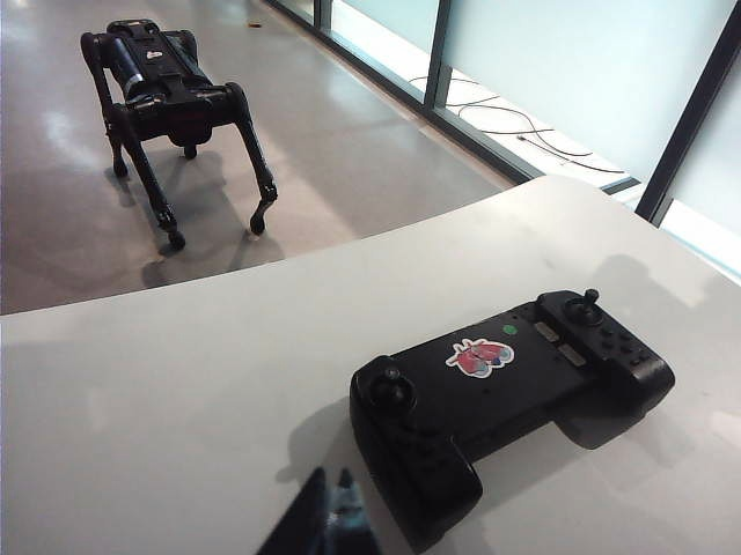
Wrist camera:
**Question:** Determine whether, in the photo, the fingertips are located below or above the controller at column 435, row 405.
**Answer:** In the photo, the fingertips are below the controller at column 435, row 405.

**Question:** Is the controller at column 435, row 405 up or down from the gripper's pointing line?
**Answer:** It's down.

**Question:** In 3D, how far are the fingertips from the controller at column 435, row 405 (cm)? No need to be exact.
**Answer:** Close to 25cm.

